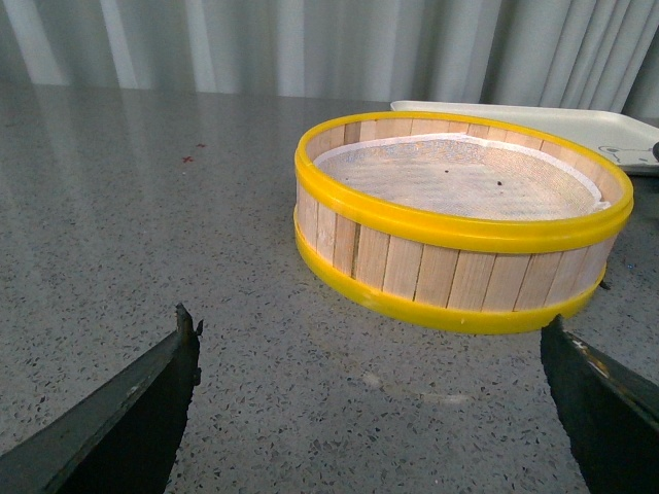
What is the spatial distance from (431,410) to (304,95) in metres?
0.66

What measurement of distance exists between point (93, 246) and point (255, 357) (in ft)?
0.52

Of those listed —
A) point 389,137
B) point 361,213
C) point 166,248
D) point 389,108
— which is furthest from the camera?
point 389,108

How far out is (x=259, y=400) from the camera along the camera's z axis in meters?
0.18

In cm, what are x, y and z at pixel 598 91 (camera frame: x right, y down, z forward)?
(47.2, -28.3, 71.0)

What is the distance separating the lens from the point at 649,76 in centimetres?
71.3

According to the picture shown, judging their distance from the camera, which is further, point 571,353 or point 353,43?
point 353,43

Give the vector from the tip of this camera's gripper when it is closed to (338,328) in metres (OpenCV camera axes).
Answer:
(-0.004, 0.019, 0.119)

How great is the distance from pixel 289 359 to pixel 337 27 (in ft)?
2.16

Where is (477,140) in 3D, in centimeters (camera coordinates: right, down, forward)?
(13.4, -10.2, 37.1)

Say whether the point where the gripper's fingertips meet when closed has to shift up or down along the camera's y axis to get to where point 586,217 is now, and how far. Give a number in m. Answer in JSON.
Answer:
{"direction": "up", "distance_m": 0.039}

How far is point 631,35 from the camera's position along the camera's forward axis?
0.66m

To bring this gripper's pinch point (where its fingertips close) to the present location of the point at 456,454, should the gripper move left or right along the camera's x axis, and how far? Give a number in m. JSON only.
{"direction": "right", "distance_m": 0.042}

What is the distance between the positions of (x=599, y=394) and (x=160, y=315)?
0.671 feet

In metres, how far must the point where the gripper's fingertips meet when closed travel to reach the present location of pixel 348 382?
0.10

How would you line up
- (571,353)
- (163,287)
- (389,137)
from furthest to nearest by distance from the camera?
(389,137)
(163,287)
(571,353)

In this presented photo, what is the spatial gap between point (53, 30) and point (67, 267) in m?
0.64

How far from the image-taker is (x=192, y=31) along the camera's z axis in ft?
2.23

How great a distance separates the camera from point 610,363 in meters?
0.08

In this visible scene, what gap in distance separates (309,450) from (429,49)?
0.72 m

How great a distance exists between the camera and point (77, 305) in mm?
227

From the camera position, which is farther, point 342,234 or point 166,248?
point 166,248

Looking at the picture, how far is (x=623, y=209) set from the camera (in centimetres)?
21.8

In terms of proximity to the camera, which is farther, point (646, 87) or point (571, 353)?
point (646, 87)

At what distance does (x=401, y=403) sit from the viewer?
0.18 m

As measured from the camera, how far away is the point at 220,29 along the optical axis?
675 mm

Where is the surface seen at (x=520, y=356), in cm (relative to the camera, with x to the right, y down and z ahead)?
(9.9, 5.3, 21.0)
